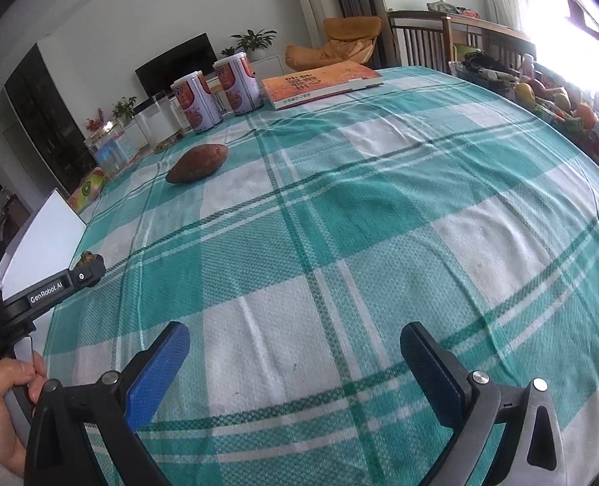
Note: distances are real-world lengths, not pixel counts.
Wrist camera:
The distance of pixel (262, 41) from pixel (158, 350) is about 286.3 cm.
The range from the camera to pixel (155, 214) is 26.8 cm.
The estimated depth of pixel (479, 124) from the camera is 23.4 cm.
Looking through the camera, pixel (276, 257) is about 17.7 cm away.
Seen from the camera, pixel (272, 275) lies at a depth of 16.8 cm.
